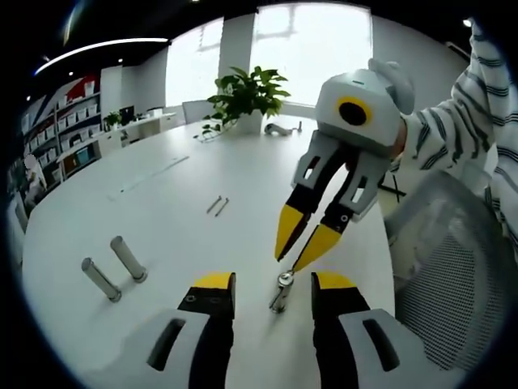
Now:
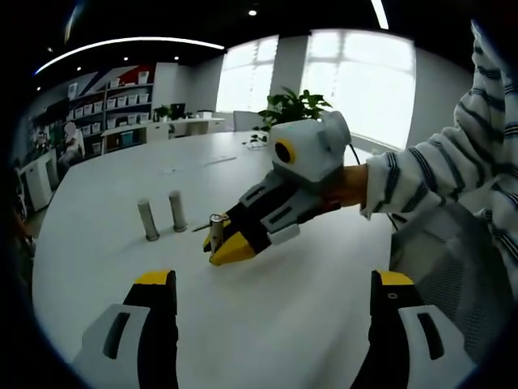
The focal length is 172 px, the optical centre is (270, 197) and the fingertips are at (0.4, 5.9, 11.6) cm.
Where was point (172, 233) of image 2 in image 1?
[134, 286]
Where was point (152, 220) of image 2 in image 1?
[104, 278]
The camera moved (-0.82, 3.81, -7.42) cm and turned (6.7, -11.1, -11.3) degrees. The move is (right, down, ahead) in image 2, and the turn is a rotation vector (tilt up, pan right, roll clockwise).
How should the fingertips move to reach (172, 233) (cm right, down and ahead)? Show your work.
Same point in image 1: (134, 286)
Lens distortion: too large to triangulate
Depth by eye ≈ 24.1 cm
Right of the camera ≈ -15.8 cm
Down from the camera ≈ 5.8 cm
Offset = (right, down, depth) - fingertips = (-15.8, 5.8, 24.1) - (0.4, 5.9, 11.6) = (-16.2, -0.1, 12.5) cm
Between the fingers? no
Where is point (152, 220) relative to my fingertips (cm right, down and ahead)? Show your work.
Same point in image 1: (104, 278)
Lens distortion: too large to triangulate
Depth by eye ≈ 21.1 cm
Right of the camera ≈ -17.6 cm
Down from the camera ≈ 3.4 cm
Offset = (right, down, depth) - fingertips = (-17.6, 3.4, 21.1) - (0.4, 5.9, 11.6) = (-18.0, -2.5, 9.5) cm
Between the fingers? no
